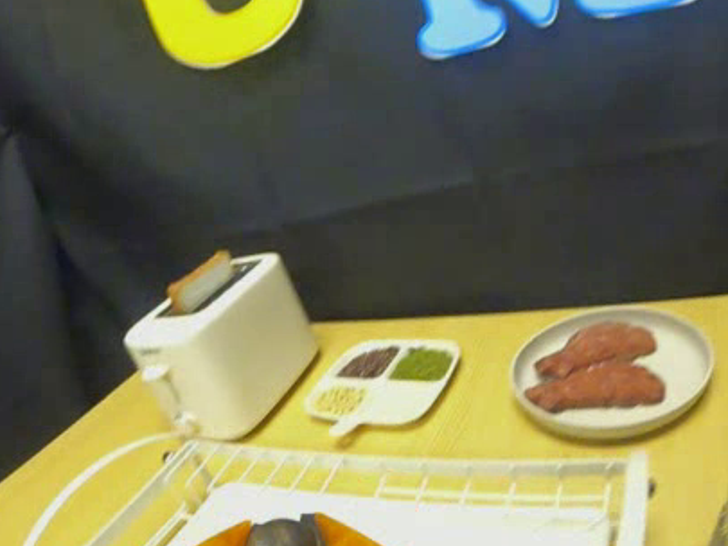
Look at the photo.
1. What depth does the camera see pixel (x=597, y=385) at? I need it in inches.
20.2 inches
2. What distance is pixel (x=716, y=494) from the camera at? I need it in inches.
13.6 inches
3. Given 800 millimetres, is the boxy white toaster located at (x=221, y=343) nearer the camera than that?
yes
